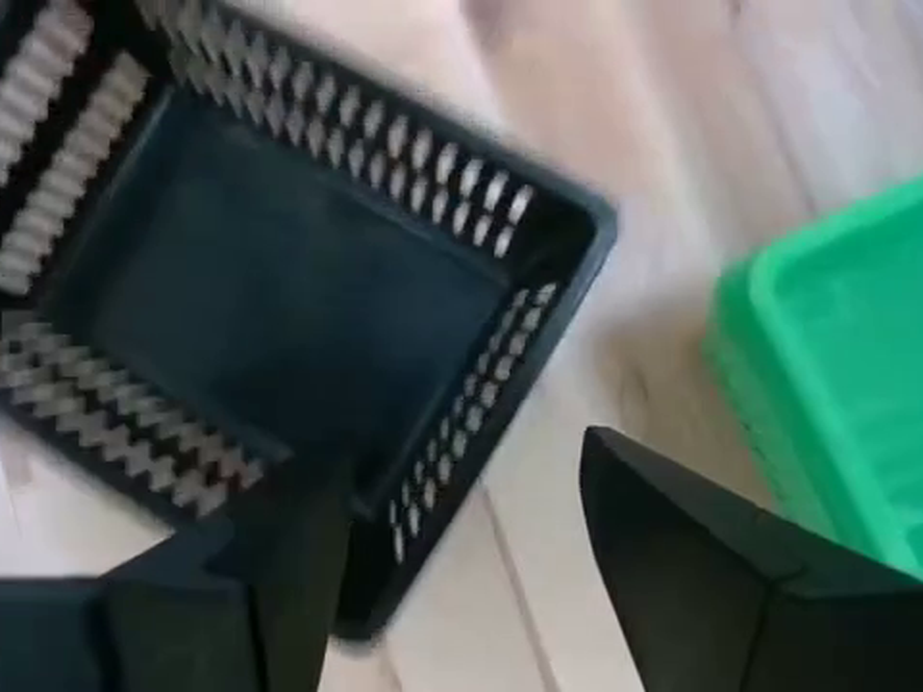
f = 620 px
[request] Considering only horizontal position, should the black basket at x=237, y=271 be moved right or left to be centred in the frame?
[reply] right
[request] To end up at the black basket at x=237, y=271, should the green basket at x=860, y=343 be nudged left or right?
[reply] left
